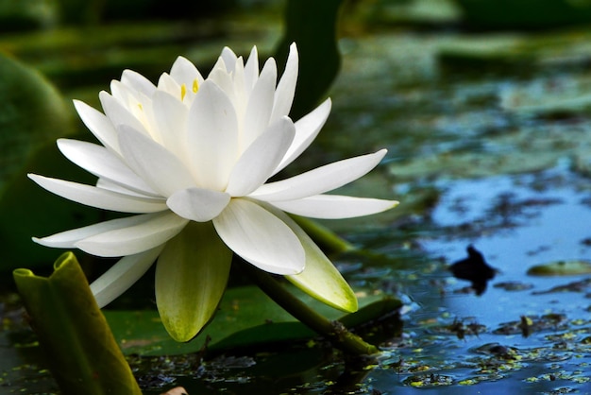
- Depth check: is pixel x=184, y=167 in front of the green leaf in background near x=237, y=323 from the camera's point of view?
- yes
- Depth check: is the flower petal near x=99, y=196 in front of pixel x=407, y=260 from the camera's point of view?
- yes
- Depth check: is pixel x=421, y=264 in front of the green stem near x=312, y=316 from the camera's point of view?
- no
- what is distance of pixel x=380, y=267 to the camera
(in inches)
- 23.4 inches
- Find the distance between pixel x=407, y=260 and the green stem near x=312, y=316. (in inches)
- 6.4 inches
